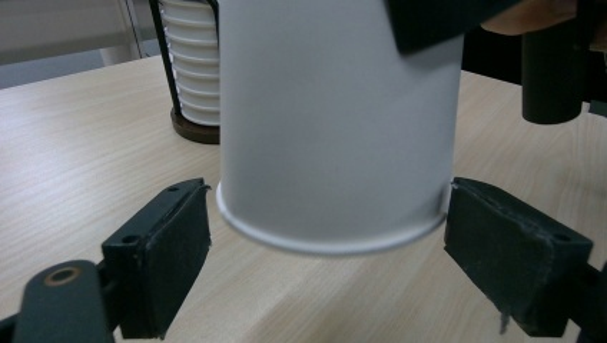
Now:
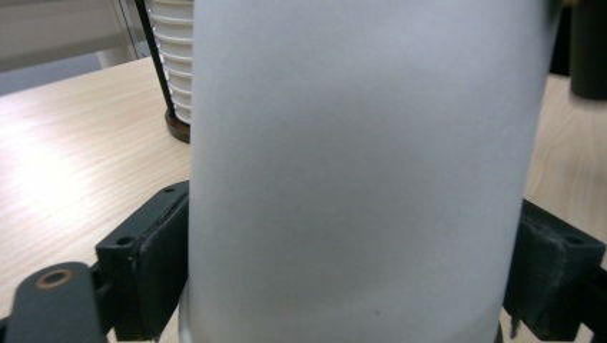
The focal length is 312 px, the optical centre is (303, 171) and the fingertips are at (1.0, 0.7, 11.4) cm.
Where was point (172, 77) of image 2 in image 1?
[180, 77]
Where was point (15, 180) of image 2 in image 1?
[21, 170]
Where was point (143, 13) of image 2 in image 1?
[156, 13]
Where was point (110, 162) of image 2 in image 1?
[116, 156]
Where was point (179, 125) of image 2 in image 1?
[184, 123]
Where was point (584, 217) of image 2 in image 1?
[573, 222]
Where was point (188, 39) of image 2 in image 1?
[199, 41]
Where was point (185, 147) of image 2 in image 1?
[189, 145]
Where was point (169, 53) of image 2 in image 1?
[179, 53]
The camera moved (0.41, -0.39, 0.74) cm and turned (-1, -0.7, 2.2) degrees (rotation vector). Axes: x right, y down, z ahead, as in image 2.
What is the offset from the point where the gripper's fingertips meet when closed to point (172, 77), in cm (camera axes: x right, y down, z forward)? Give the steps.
In image 1: (180, 77)
Lens distortion: small
With the camera's turn undone = (180, 77) rotated by (1, 0.7, -2.2) degrees = (180, 76)
Shift in x = 180 - 172 = 8 px, too small to triangulate
Depth ≈ 26.4 cm
Right of the camera = (x - centre x) × depth / focal length = (172 - 303) × 26.4 / 312 = -11.1 cm
Down from the camera = (y - centre y) × depth / focal length = (77 - 171) × 26.4 / 312 = -8.0 cm
From the fingertips = (right, down, depth) - fingertips = (-11.1, -8.0, 26.4) - (1.0, 0.7, 11.4) = (-12.1, -8.7, 15.0) cm
Between the fingers? no
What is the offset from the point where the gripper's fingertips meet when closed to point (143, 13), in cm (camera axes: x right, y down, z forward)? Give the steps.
In image 1: (156, 13)
Lens distortion: small
With the camera's turn undone = (156, 13) rotated by (1, 0.7, -2.2) degrees = (153, 13)
Shift in x = 153 - 143 = 10 px
Pixels from centre = 153 - 303 = -150 px
Depth = (focal length × move right - pixels from centre × move ahead) / shift = (312 × 0.41 - (-150) × 0.74) / 10 = (127.92 - (-111)) / 10 = 238.92 / 10 = 23.9 cm
Right of the camera ≈ -12.4 cm
Down from the camera ≈ -12.3 cm
From the fingertips = (right, down, depth) - fingertips = (-12.4, -12.3, 23.9) - (1.0, 0.7, 11.4) = (-13.4, -13.0, 12.5) cm
Between the fingers? no
